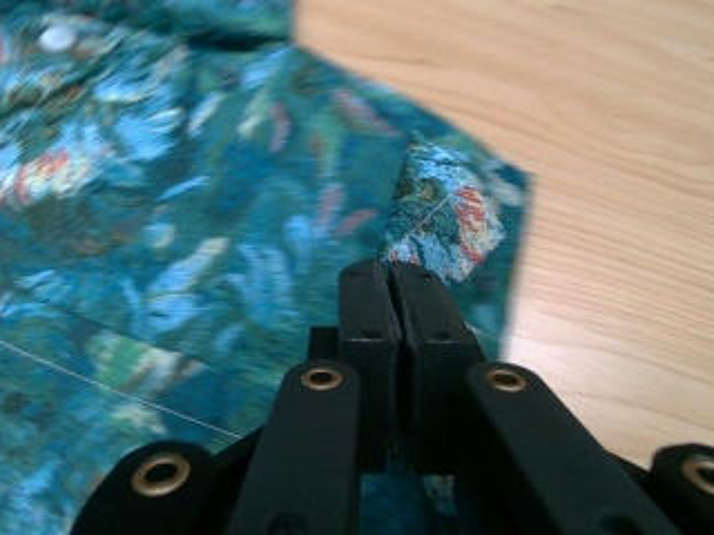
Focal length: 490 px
Question: whether the spot at (59, 130) is farther from the viewer than the spot at (369, 45)
Answer: No

Question: How far from the camera would you say the spot at (393, 257) is? Answer in a sentence.
Answer: The spot at (393, 257) has a depth from the camera of 164 millimetres.

Question: Which of these is closer to the viewer: the spot at (409, 400) or the spot at (514, 215)? Answer in a sentence.
Answer: Checking the spot at (409, 400) against the spot at (514, 215), the one with less depth is the spot at (409, 400).

Question: need distance the spot at (56, 400) to the spot at (409, 400)
Answer in a sentence.
Answer: Measured in 3D, the distance from the spot at (56, 400) to the spot at (409, 400) is 108 millimetres.

Question: Does the spot at (572, 50) sit beyond the 100 millimetres mark from the camera?
Answer: Yes

Question: what is distance of the spot at (56, 400) to the camera
Answer in a sentence.
Answer: In camera coordinates, the spot at (56, 400) has a depth of 134 millimetres.

